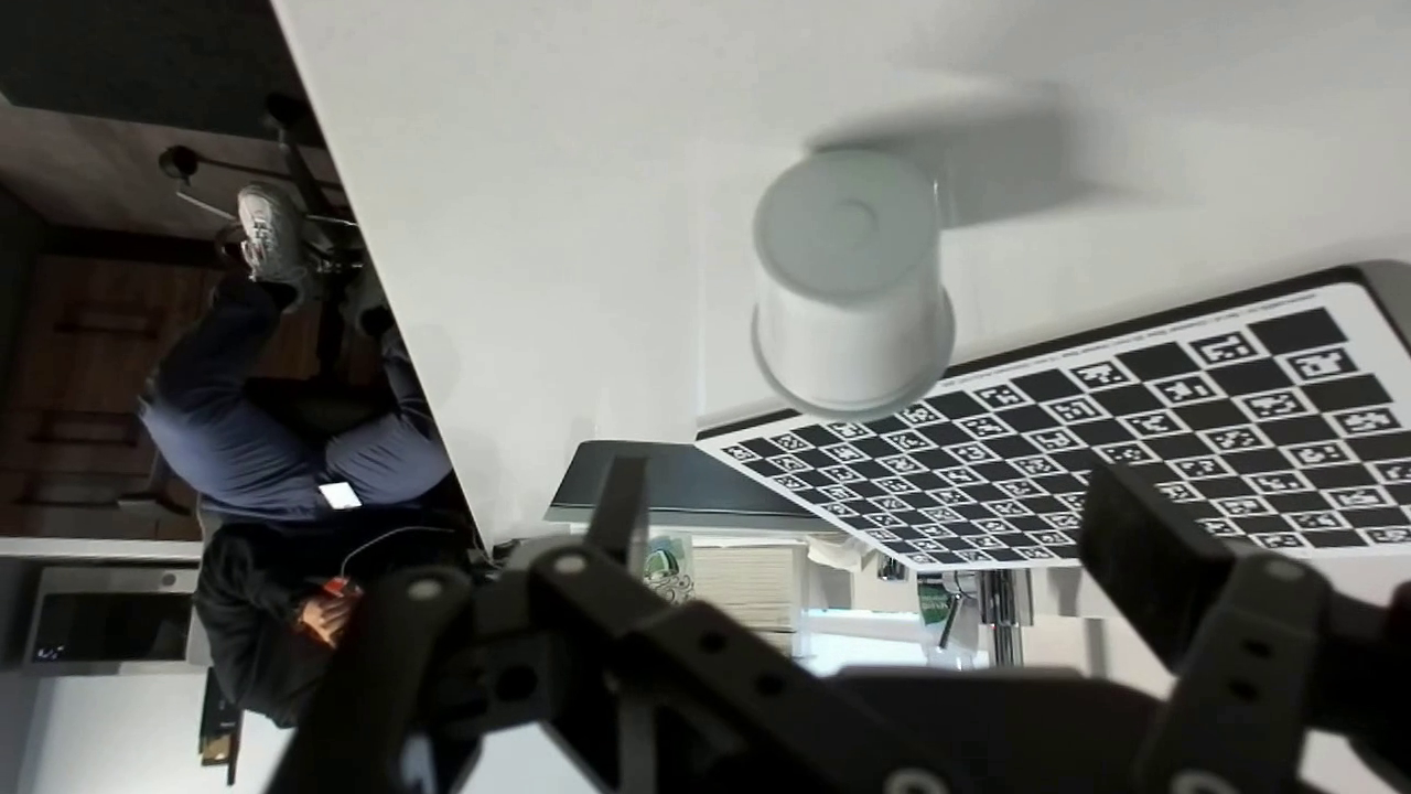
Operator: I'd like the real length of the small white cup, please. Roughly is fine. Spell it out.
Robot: sixty-two millimetres
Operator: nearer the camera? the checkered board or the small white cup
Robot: the small white cup
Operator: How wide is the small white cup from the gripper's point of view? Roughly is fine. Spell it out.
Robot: thirty-eight millimetres
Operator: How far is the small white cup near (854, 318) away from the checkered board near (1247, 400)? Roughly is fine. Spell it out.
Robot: two hundred one millimetres
